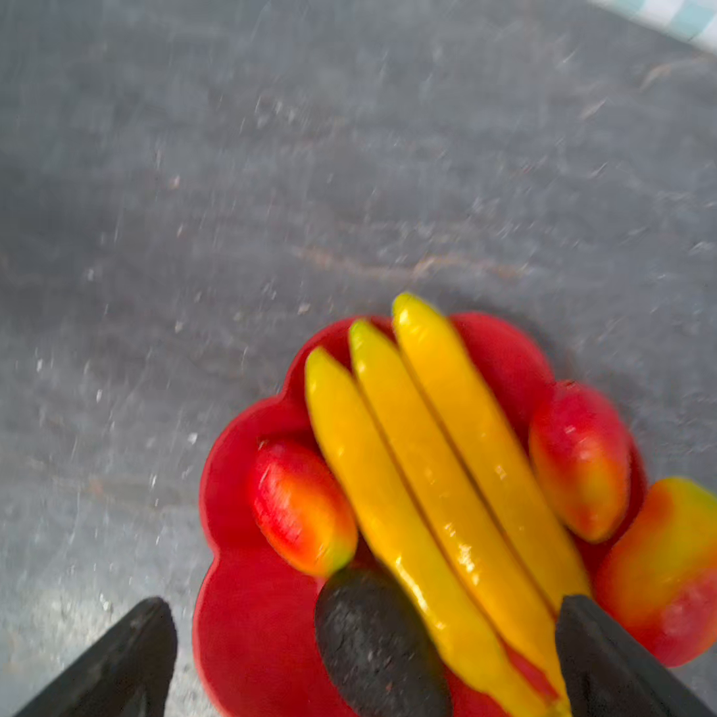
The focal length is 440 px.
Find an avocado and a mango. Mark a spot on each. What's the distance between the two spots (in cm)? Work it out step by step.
Avocado: at (378, 653), depth ≈ 22.0 cm
Mango: at (672, 568), depth ≈ 20.1 cm
Difference across the image ≈ 14.1 cm
Depth difference = 22.0 - 20.1 = 1.9 cm
Total distance = √(difference across the image² + depth difference²) = √(14.1² + 1.9²) = 14.2 cm
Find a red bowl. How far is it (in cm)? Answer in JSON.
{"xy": [260, 667], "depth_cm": 23.2}
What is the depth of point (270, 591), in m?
0.253
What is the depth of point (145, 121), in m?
0.360
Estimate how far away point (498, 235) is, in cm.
34.4
